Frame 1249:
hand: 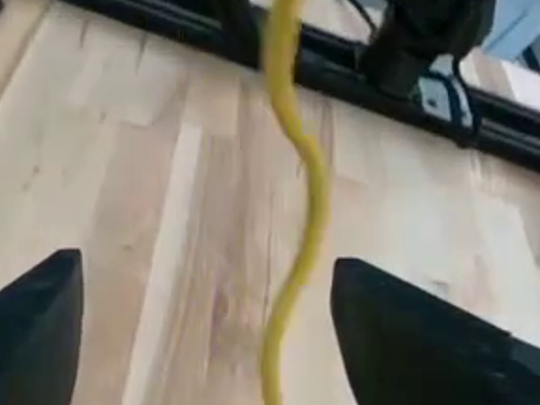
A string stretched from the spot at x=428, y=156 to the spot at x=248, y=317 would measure 268 mm.
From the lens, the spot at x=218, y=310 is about 378 mm away.
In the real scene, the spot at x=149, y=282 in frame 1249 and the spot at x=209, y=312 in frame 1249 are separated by 41 mm, point to point.
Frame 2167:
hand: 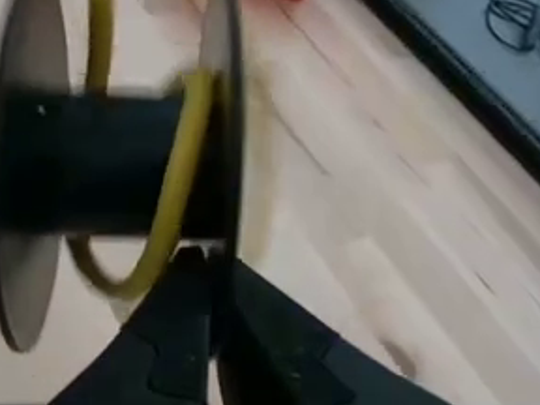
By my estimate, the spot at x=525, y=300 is 420 mm from the camera.
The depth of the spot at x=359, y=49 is 525 mm.
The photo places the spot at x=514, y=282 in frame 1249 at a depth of 516 mm.
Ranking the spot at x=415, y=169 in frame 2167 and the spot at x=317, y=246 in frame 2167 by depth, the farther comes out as the spot at x=415, y=169 in frame 2167.
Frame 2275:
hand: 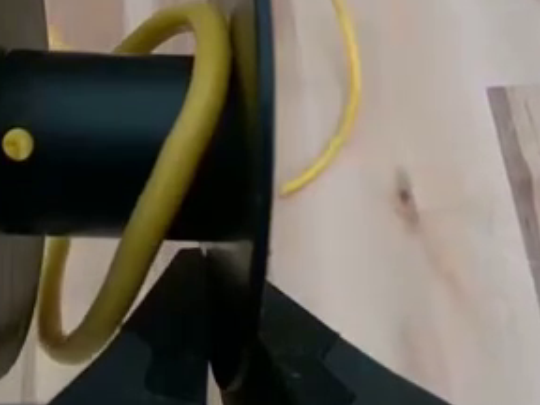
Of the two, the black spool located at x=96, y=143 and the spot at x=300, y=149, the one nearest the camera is the black spool located at x=96, y=143.
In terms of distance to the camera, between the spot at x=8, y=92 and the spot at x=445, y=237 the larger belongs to the spot at x=445, y=237.
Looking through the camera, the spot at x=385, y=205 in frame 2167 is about 420 mm away.
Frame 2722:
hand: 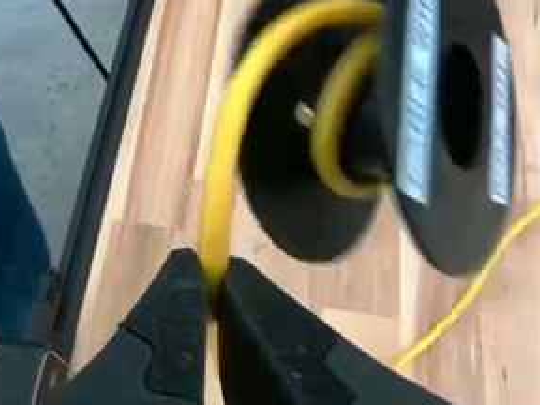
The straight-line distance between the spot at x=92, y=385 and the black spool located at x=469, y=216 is 89 mm.
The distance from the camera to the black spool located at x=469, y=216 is 127 mm.
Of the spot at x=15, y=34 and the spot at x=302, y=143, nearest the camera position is the spot at x=302, y=143.
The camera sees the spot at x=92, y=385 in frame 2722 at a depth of 60 mm.
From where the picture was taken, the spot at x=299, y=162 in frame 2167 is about 410 mm away.
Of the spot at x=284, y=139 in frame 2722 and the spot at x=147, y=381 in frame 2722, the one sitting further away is the spot at x=284, y=139 in frame 2722.
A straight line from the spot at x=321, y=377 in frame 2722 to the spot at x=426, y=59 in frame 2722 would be 69 mm long.
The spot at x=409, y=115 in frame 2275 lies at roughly 314 mm from the camera.
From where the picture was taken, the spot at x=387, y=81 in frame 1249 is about 565 mm away.
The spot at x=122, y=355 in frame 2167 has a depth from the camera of 67 mm.
